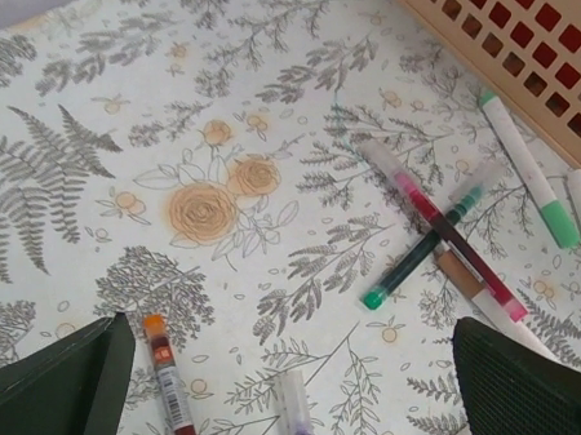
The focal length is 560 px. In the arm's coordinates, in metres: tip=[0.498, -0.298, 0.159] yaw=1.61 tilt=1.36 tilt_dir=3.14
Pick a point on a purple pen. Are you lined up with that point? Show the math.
Purple pen: pixel (300, 425)
Spot straight below the gripper: (238, 425)
Error right in the image ~ 0.029 m
Error up in the image ~ -0.001 m
Image right, in the arm's axes = (cos(yaw), sin(yaw)) = (cos(1.61), sin(1.61)) = (-0.039, 0.999)
Image up, in the arm's axes = (-sin(yaw), cos(yaw)) = (-0.999, -0.039)
Move = error right * image right + error up * image up = 0.029 * (-0.039, 0.999) + (-0.001) * (-0.999, -0.039) = (0.000, 0.029) m
Goal = tip + move = (0.498, -0.298) + (0.000, 0.029) = (0.498, -0.269) m
Distance to move = sqrt(0.000**2 + 0.029**2) = 0.029 m
Lined up (within 0.02 m)? 0.029 >= 0.02, so no
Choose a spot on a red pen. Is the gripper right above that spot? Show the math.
Red pen: pixel (167, 371)
Spot straight below the gripper: (238, 425)
Error right in the image ~ -0.036 m
Error up in the image ~ 0.022 m
Image right, in the arm's axes = (cos(yaw), sin(yaw)) = (cos(1.61), sin(1.61)) = (-0.039, 0.999)
Image up, in the arm's axes = (-sin(yaw), cos(yaw)) = (-0.999, -0.039)
Move = error right * image right + error up * image up = -0.036 * (-0.039, 0.999) + 0.022 * (-0.999, -0.039) = (-0.021, -0.037) m
Goal = tip + move = (0.498, -0.298) + (-0.021, -0.037) = (0.477, -0.335) m
Distance to move = sqrt((-0.021)**2 + (-0.037)**2) = 0.043 m
Lined up (within 0.02 m)? 0.043 >= 0.02, so no
